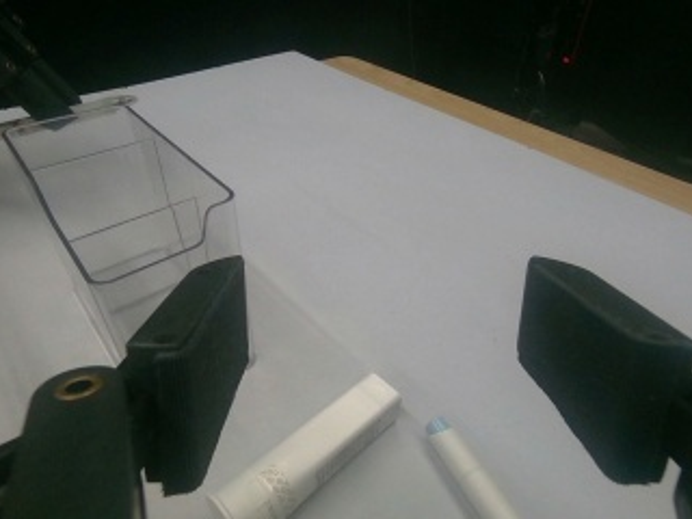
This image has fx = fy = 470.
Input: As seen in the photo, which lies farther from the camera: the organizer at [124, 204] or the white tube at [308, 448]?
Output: organizer
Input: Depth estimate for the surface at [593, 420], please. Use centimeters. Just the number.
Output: 7.7
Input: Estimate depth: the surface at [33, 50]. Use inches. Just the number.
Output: 12.9
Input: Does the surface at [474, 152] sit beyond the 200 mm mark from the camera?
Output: yes
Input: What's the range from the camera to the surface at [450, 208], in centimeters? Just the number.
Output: 37.1
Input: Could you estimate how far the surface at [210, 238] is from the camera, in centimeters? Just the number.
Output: 18.2
